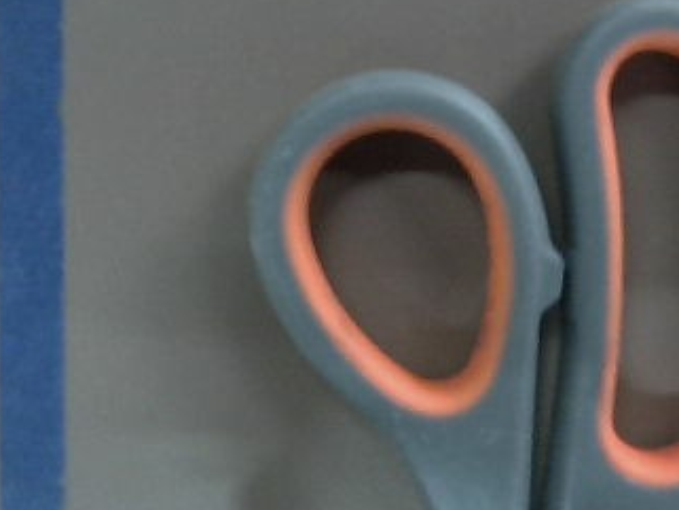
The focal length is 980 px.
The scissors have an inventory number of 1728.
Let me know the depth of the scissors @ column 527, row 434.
140 millimetres
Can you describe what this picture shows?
It shows a close-up of the handles of a pair of scissors with two-tone finger loops, lying on a plain grey surface beside a coloured strip.
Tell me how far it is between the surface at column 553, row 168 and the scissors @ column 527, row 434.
39 millimetres
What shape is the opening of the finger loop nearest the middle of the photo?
The opening is a rounded oval, a bit like a teardrop.
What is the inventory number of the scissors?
It is 1728.
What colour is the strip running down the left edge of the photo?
The strip down the left edge is blue.
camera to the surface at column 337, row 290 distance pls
145 millimetres
